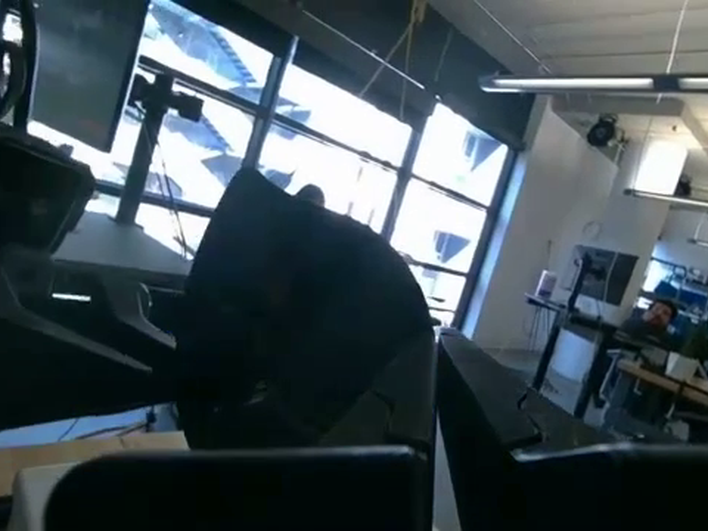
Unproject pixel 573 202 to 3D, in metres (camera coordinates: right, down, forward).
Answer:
(2.400, -0.686, 5.020)

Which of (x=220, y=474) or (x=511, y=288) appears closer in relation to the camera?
(x=220, y=474)

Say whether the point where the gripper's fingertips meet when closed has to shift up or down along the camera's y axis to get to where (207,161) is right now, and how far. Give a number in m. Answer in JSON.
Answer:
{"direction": "up", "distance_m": 0.733}

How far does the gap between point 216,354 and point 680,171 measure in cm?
566.5

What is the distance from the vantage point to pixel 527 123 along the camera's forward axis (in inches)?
185.42

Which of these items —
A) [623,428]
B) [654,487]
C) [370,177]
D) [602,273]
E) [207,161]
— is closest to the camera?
[654,487]

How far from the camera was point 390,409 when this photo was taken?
67 millimetres

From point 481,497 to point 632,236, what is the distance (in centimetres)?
569.5

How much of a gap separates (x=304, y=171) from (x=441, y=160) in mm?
1416

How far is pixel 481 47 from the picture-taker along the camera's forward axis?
4.135m

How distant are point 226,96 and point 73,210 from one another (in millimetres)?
3411

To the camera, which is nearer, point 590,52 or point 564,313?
point 564,313

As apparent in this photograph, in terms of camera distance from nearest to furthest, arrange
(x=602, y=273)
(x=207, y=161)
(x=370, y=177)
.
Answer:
1. (x=602, y=273)
2. (x=207, y=161)
3. (x=370, y=177)

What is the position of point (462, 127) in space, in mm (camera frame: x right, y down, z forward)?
(1042, -1316, 4477)

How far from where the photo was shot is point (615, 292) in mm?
3014

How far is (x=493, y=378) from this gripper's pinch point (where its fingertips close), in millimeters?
31

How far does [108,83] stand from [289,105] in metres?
2.899

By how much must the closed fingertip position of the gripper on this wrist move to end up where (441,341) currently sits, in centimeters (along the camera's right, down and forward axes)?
(-0.2, -0.3, -1.2)

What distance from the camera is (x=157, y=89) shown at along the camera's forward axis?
1192 millimetres

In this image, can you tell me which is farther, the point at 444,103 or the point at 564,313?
the point at 444,103

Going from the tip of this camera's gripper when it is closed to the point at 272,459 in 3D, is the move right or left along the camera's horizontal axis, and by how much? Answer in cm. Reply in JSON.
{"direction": "left", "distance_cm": 2.6}

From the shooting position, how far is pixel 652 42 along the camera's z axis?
3.081 metres

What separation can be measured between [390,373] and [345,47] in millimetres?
3832

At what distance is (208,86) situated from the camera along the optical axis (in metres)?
3.282

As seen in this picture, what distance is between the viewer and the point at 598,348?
3.087 m

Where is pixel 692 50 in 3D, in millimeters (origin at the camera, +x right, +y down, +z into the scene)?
(2304, -1464, 3030)

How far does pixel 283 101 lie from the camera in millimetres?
3554
